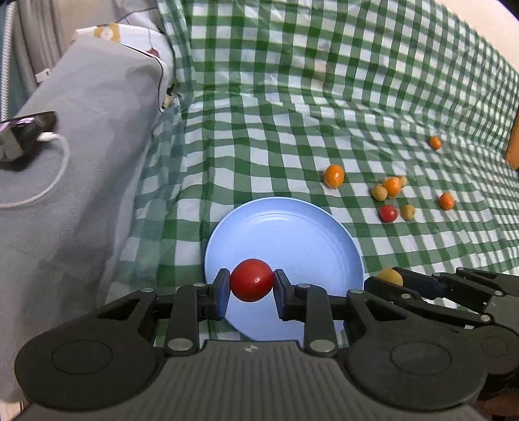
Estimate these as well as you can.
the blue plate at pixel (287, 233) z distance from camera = 12.6 in
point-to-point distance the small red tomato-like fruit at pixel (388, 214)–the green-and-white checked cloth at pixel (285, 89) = 15.1 in
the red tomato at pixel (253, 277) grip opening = 1.0 in
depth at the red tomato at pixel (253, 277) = 5.3 in
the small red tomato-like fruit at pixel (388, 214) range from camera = 13.8 in
